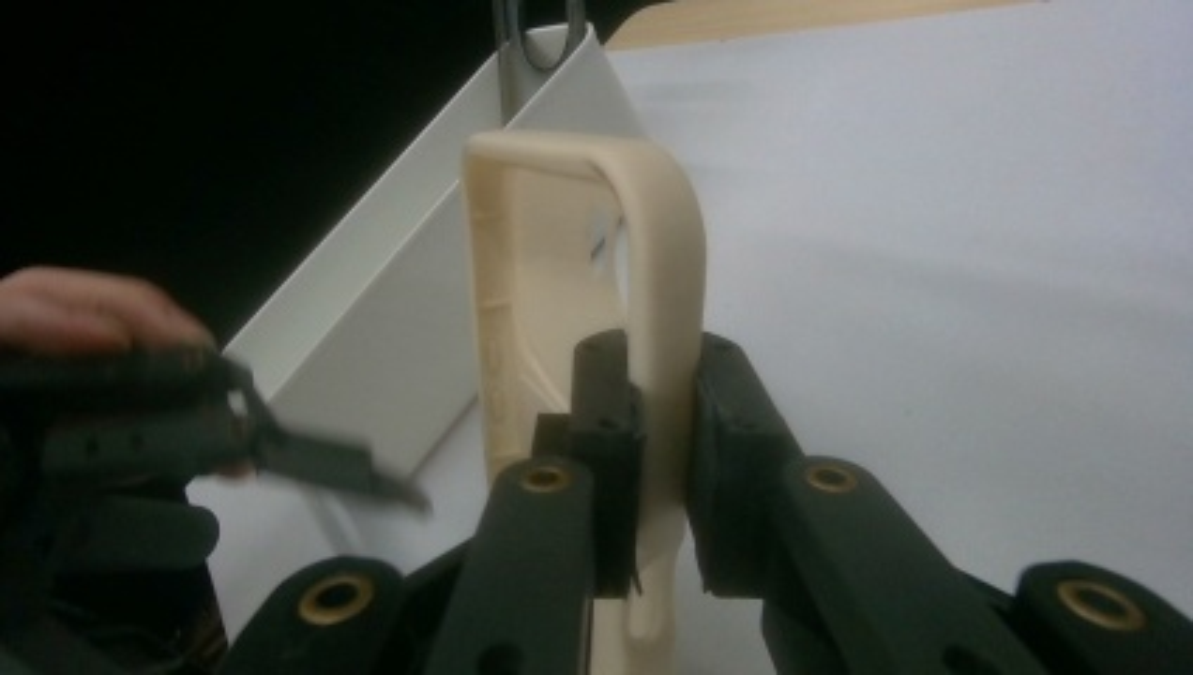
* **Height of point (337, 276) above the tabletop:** 74 millimetres
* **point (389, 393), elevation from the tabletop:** 47 millimetres
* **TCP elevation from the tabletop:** 127 millimetres
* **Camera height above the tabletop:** 207 millimetres
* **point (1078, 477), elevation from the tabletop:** 0 millimetres
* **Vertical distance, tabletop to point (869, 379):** 0 millimetres
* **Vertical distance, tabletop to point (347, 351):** 80 millimetres
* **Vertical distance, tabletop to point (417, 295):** 72 millimetres
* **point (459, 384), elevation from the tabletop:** 19 millimetres
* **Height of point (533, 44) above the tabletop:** 88 millimetres
